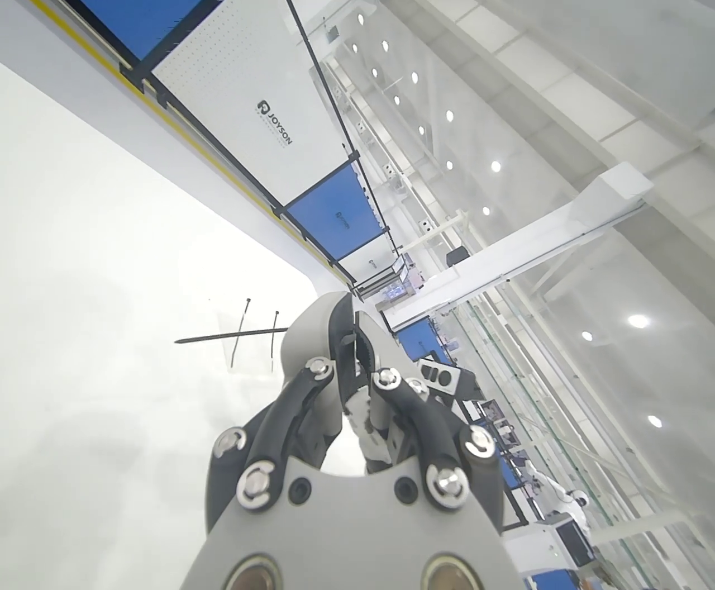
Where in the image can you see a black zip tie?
(229, 335)

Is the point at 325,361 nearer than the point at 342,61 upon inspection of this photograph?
Yes

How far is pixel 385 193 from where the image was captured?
4.528m

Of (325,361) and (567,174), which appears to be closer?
(325,361)

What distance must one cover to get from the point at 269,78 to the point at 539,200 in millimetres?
3117

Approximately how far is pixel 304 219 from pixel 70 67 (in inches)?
65.97

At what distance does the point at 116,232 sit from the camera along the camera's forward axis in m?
0.270

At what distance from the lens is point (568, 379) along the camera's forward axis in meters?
3.690

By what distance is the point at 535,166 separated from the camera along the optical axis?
2841mm

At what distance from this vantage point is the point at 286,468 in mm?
61

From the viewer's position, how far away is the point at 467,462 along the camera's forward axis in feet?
0.209

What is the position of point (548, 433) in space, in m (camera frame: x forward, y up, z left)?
(3.853, -2.109, -3.119)

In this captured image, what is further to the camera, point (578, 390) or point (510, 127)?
point (578, 390)

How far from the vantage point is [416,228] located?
4309 mm

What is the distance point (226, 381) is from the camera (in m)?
0.311

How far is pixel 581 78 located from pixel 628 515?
5.274m

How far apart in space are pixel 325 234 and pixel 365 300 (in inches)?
54.22

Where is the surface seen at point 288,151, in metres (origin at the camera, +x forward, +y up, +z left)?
(1.984, 1.162, 0.469)
